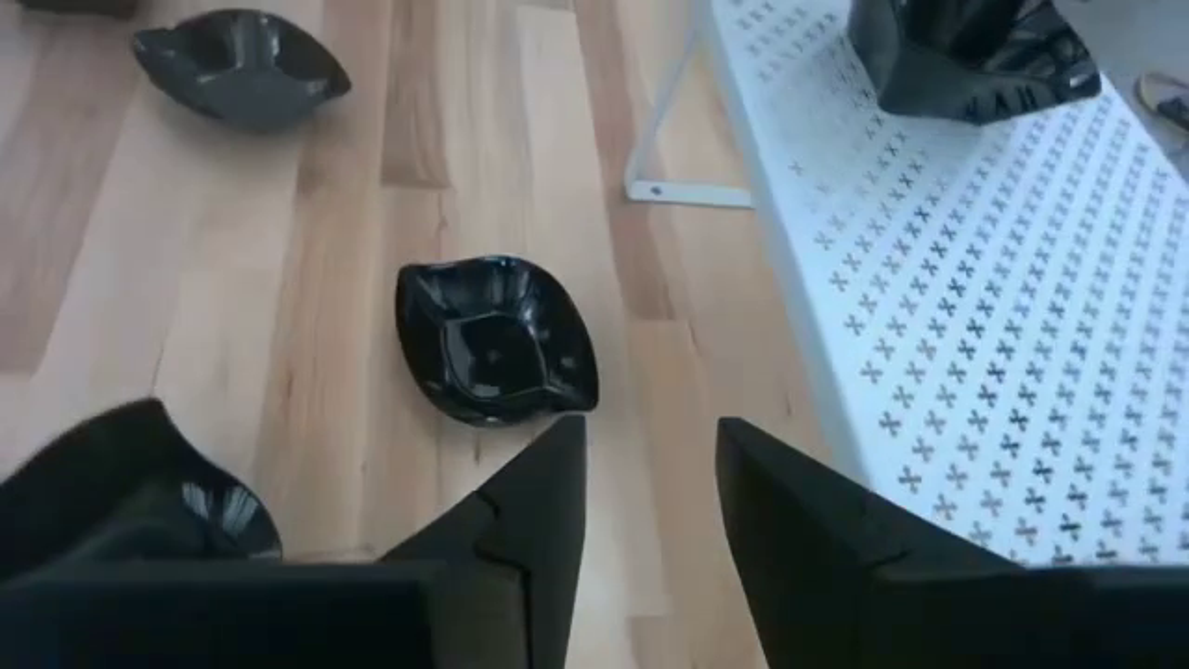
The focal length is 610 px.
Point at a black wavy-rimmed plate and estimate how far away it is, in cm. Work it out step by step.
Position in the image: (496, 346)
Edge pixels: (403, 351), (586, 330)
Span in the image = √((586 - 403)² + (351 - 330)²) = 184 px
Real span ≈ 8.5 cm
Distance from the camera = focal length × real span / span in the image = 610 × 8.5 / 184 = 28.2 cm
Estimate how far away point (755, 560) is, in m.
0.087
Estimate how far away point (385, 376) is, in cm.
28.7
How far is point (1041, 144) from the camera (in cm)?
26.4
